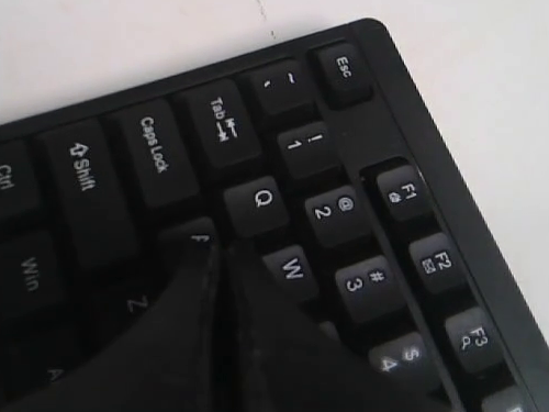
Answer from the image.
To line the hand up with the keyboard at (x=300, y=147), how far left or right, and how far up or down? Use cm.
Right 2.2 centimeters; up 2.6 centimeters.
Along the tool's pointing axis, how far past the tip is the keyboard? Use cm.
3.4 centimeters.
